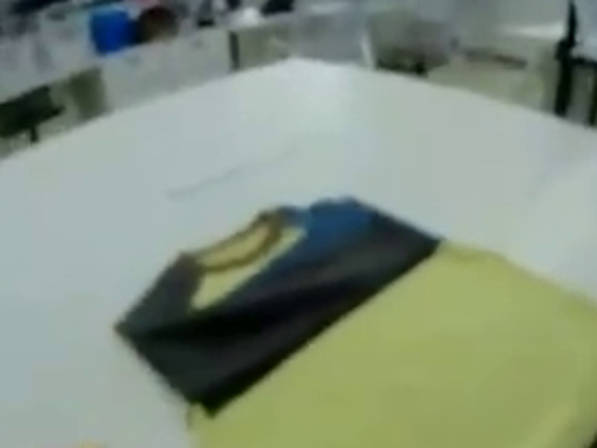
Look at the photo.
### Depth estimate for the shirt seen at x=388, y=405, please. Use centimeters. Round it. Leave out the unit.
32

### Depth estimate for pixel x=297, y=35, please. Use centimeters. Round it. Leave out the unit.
261

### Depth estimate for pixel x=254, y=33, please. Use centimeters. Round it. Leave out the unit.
278

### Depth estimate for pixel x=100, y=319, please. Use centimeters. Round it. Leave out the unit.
45

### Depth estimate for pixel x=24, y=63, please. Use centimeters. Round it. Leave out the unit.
199

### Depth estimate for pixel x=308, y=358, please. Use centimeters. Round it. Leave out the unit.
38

